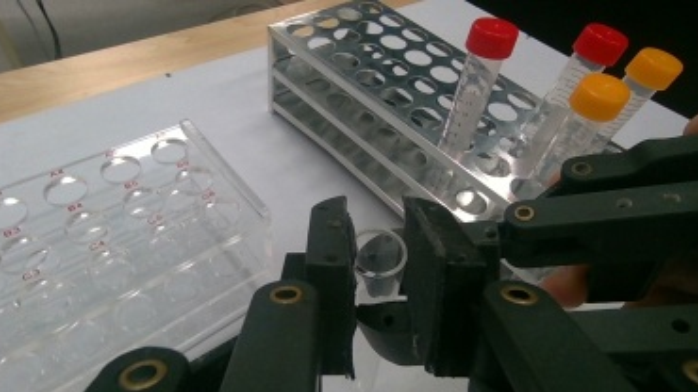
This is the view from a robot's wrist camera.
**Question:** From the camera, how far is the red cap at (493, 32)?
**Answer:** 17.8cm

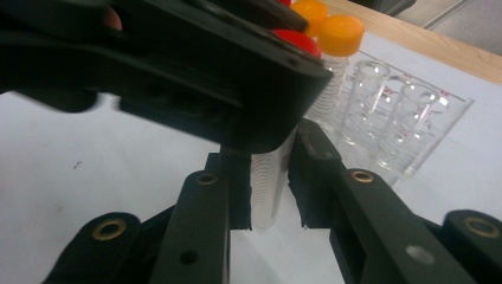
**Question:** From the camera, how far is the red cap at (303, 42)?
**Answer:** 8.2cm

